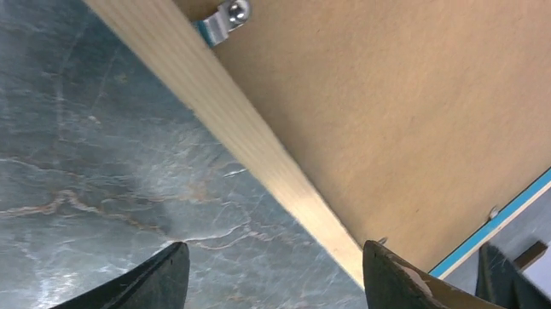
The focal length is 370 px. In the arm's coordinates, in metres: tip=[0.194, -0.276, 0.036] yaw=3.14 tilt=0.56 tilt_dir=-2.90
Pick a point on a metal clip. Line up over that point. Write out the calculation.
Metal clip: pixel (231, 16)
Spot straight below the gripper: (241, 210)
Gap right in the picture ≈ -0.001 m
Gap up in the picture ≈ 0.084 m
Picture right, in the arm's axes = (cos(yaw), sin(yaw)) = (cos(3.14), sin(3.14)) = (-1.000, 0.002)
Picture up, in the arm's axes = (-sin(yaw), cos(yaw)) = (-0.002, -1.000)
Move = gap right × picture right + gap up × picture up = -0.001 × (-1.000, 0.002) + 0.084 × (-0.002, -1.000) = (0.001, -0.084) m
New position = tip + move = (0.194, -0.276) + (0.001, -0.084) = (0.195, -0.360) m
Distance to move = √(0.001² + (-0.084)²) = 0.084 m
Lined up already (within 0.02 m)? 0.084 ≥ 0.02, so no
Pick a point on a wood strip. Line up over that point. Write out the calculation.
Wood strip: pixel (148, 21)
Spot straight below the gripper: (241, 210)
Gap right in the picture ≈ -0.027 m
Gap up in the picture ≈ 0.089 m
Picture right, in the arm's axes = (cos(yaw), sin(yaw)) = (cos(3.14), sin(3.14)) = (-1.000, 0.002)
Picture up, in the arm's axes = (-sin(yaw), cos(yaw)) = (-0.002, -1.000)
Move = gap right × picture right + gap up × picture up = -0.027 × (-1.000, 0.002) + 0.089 × (-0.002, -1.000) = (0.027, -0.089) m
New position = tip + move = (0.194, -0.276) + (0.027, -0.089) = (0.221, -0.365) m
Distance to move = √(0.027² + (-0.089)²) = 0.093 m
Lined up already (within 0.02 m)? 0.093 ≥ 0.02, so no
